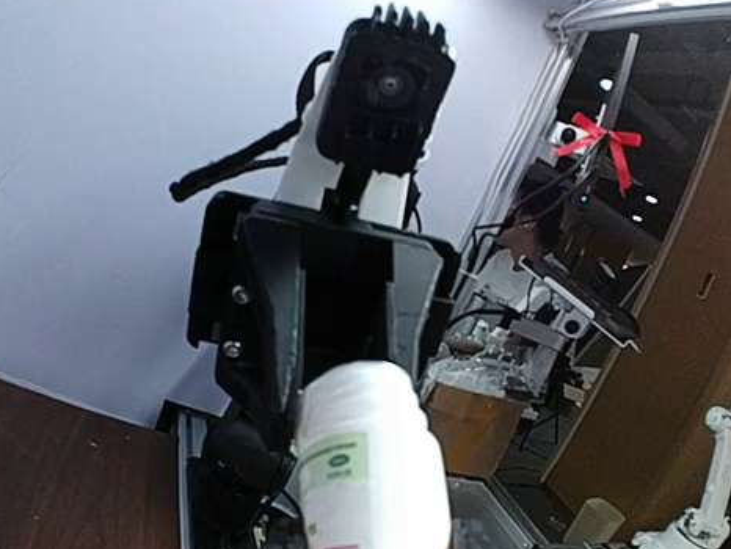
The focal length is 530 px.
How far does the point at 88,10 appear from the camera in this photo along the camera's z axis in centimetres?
51.2

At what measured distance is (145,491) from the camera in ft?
1.650

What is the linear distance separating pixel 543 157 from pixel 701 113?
3313 millimetres

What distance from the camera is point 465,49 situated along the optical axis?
2.170 ft

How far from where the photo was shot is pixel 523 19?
26.50 inches

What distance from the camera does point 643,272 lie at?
3.048m

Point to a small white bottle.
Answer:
[370,485]

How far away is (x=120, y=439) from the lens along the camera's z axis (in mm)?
565

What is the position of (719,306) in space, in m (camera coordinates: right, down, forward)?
(1.767, 0.162, 2.236)

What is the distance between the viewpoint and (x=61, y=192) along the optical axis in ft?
1.853

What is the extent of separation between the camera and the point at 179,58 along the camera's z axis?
56.4 cm

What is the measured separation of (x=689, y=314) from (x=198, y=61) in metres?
2.672

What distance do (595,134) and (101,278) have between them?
614mm

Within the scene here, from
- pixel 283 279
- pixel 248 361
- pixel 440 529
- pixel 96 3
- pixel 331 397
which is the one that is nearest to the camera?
pixel 440 529

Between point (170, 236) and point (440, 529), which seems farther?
point (170, 236)

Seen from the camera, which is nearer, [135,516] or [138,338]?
[135,516]

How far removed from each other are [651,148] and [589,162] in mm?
3682

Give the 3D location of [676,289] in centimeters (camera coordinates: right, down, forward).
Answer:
(169.8, 8.3, 254.5)
